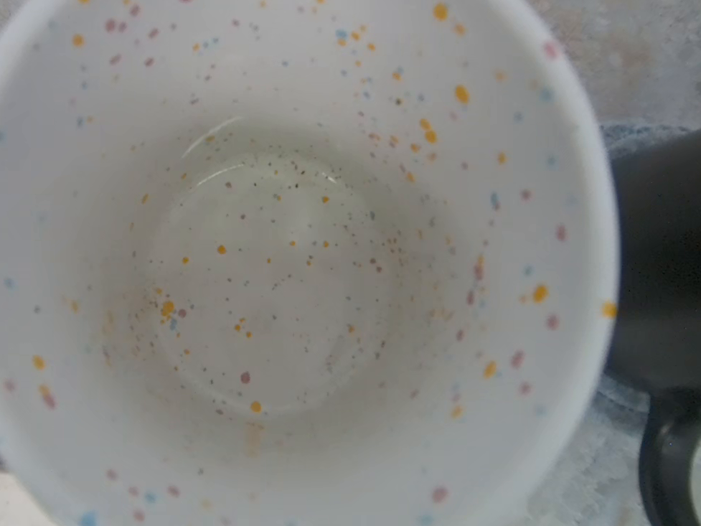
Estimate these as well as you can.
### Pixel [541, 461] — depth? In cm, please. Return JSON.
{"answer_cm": 6.6}

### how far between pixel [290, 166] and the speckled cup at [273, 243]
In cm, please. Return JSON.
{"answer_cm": 2.3}

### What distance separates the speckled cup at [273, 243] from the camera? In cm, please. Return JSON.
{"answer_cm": 14.5}

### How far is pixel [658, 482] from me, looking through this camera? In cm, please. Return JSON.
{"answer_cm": 16.3}

